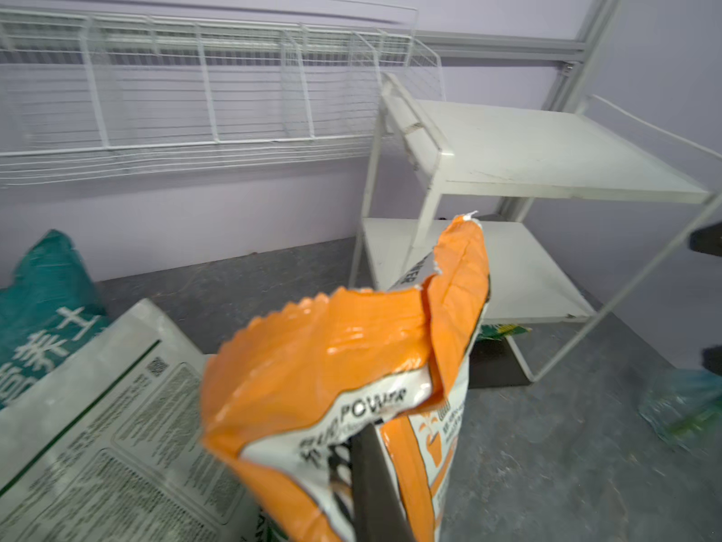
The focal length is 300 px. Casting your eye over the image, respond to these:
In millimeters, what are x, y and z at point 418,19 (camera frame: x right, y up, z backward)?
(91, 379, -491)

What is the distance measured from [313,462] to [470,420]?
1.582 feet

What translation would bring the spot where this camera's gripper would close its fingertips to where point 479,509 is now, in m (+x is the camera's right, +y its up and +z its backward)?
(0.155, -0.236, -0.305)

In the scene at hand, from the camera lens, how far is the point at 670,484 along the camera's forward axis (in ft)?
1.521

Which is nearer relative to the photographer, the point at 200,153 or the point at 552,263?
the point at 200,153

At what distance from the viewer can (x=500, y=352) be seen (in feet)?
1.858

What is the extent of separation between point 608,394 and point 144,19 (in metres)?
0.857

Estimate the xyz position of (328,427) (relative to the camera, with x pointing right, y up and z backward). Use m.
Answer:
(-0.007, -0.033, -0.069)

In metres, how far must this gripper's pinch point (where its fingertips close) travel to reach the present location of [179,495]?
0.255

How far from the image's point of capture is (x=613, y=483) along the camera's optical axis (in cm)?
45.0

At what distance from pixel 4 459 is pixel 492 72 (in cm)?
84.5

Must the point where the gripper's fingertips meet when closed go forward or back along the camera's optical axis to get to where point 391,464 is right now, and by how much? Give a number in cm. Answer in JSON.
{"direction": "back", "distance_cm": 1.8}

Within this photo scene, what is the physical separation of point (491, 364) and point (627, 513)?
0.752ft

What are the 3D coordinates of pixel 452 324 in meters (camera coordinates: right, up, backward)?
(0.027, -0.015, -0.091)

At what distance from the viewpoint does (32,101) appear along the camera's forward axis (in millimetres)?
375

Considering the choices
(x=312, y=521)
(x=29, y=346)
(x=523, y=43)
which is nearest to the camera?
(x=312, y=521)

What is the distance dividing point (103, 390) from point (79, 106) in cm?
38.9

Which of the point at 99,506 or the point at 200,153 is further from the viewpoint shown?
the point at 200,153

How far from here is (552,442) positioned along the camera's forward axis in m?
0.477

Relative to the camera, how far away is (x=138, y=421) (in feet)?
0.831

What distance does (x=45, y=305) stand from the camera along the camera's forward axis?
0.840ft

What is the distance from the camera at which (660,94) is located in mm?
591

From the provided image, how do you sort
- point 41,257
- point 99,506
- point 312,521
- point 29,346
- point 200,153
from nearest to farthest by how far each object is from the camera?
point 312,521 < point 99,506 < point 29,346 < point 41,257 < point 200,153

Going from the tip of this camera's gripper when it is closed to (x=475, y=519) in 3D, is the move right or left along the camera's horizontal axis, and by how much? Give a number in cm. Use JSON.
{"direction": "right", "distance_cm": 14.7}

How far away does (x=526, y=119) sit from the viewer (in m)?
0.391

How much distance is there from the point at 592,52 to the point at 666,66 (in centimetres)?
13.8
